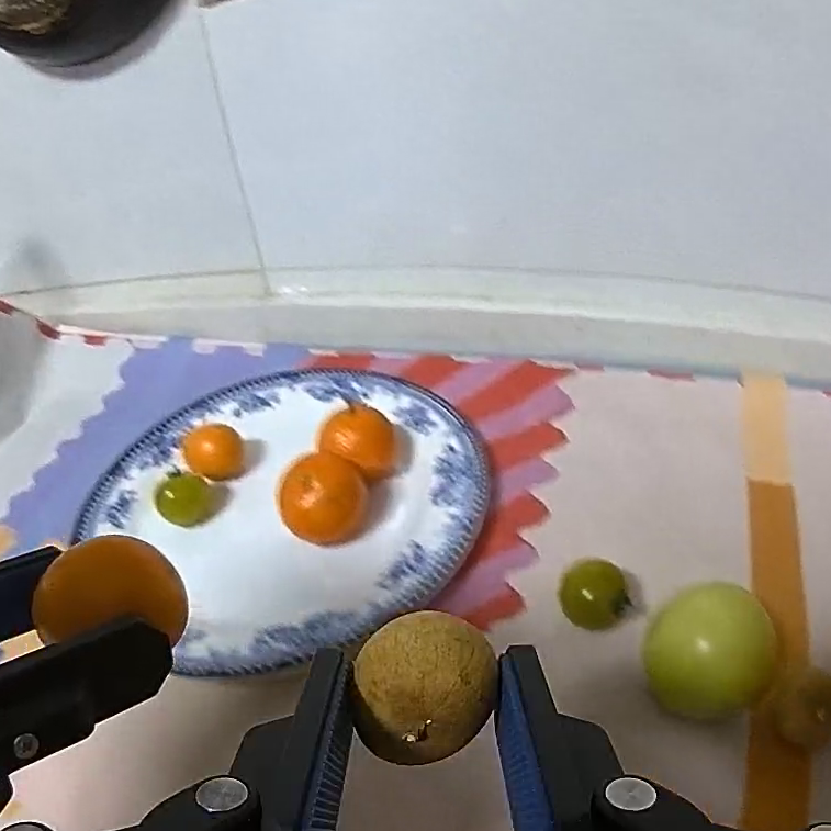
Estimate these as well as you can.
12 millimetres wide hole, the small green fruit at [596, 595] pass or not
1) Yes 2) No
2

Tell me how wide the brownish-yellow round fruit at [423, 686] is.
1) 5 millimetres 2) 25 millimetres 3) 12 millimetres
2

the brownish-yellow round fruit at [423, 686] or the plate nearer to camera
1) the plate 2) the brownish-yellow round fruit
2

